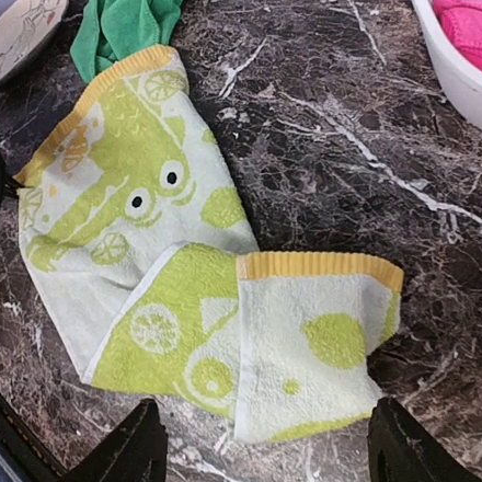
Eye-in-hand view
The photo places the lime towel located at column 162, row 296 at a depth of 22 centimeters.
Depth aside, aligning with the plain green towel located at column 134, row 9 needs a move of 13 centimeters to the left and 15 centimeters up.
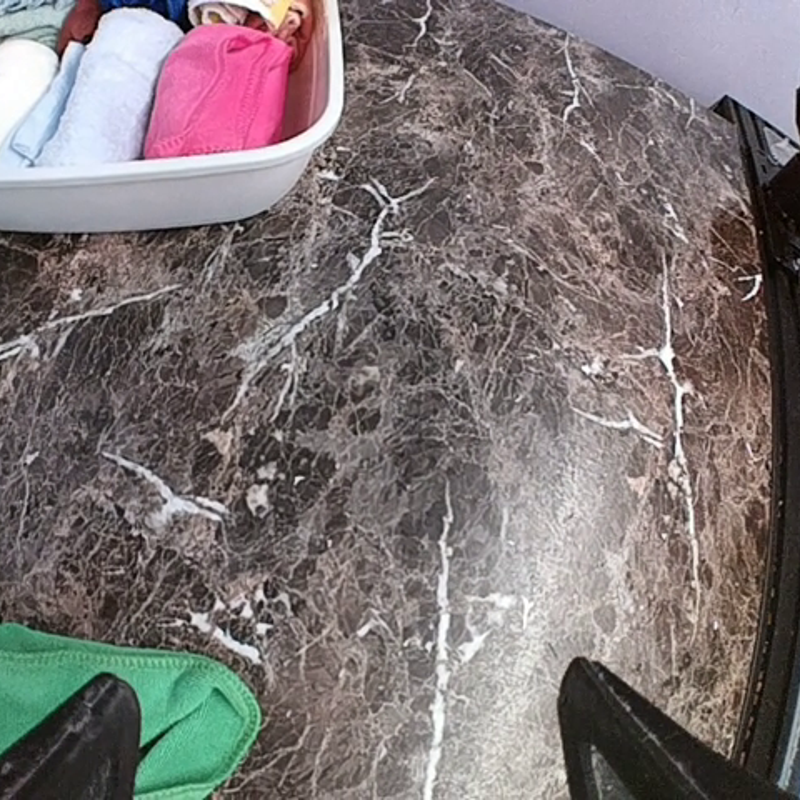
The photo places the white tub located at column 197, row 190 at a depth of 28 centimeters.
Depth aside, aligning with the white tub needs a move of 8 centimeters to the left and 7 centimeters up.
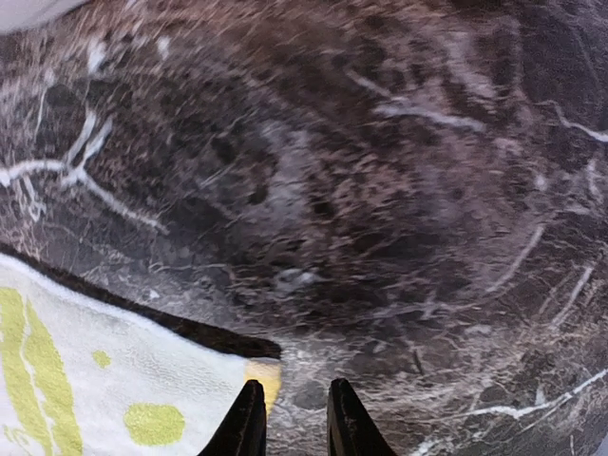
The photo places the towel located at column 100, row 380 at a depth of 12 centimeters.
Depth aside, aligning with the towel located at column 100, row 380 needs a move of 9 centimeters to the left and 3 centimeters down.
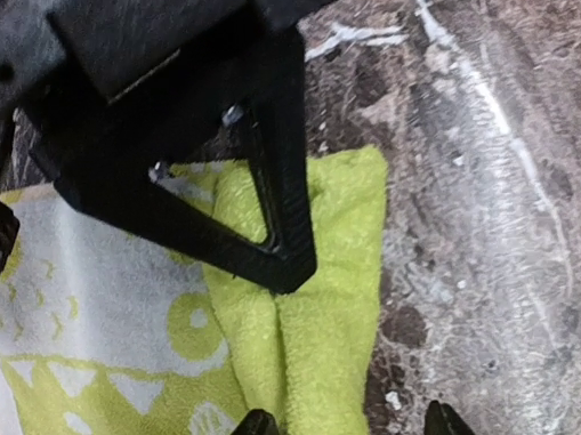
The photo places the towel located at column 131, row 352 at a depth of 14 centimeters.
